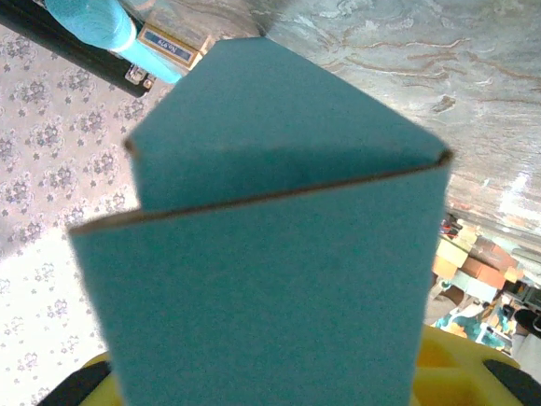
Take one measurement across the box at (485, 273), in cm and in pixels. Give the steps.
Actual size ≈ 11.6 cm
Edges: (463, 262), (504, 283)
Size in the image = √((504 - 463)² + (283 - 262)²) = 46 px
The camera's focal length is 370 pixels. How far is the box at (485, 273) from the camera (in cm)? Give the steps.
Distance = focal length × actual size / size in the image = 370 × 11.6 / 46 = 93.3 cm
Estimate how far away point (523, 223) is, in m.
0.306
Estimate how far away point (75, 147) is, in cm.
74.0
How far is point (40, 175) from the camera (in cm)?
73.2
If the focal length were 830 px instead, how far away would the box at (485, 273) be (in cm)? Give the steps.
Distance = focal length × actual size / size in the image = 830 × 11.6 / 46 = 209.3 cm
